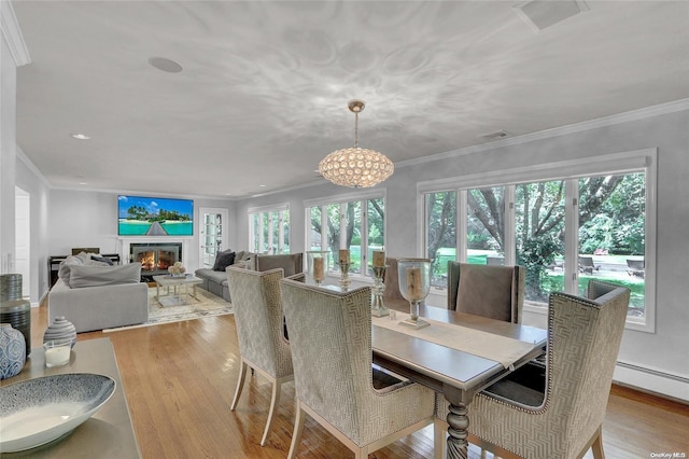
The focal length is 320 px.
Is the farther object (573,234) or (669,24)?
(573,234)

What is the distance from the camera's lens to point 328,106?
2639mm

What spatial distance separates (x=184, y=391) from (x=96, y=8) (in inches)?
106

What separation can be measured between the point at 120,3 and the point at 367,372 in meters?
1.98

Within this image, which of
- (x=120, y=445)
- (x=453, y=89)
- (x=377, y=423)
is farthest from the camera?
(x=453, y=89)

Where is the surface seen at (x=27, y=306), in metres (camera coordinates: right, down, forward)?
(-1.31, 0.32, 1.34)

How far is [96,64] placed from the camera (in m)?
1.99

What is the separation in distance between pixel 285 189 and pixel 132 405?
5431 millimetres

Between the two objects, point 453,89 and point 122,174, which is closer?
point 453,89

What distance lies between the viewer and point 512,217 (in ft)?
12.1

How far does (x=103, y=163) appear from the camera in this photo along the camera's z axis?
479 centimetres

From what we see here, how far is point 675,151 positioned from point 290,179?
5188 millimetres

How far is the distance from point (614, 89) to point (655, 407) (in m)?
2.44

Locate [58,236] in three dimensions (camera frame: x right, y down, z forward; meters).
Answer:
(-6.45, 0.16, 7.32)

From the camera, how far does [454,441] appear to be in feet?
4.78

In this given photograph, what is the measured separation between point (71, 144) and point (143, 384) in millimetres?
2908

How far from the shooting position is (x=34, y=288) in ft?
18.0

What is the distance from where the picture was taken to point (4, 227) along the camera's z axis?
5.57ft

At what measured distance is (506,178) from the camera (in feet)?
12.0

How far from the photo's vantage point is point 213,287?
664cm

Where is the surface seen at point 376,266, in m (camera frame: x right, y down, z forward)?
(0.22, 0.26, 2.29)

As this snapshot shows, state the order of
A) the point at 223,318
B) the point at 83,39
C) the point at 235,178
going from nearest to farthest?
the point at 83,39 < the point at 223,318 < the point at 235,178

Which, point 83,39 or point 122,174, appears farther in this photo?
point 122,174
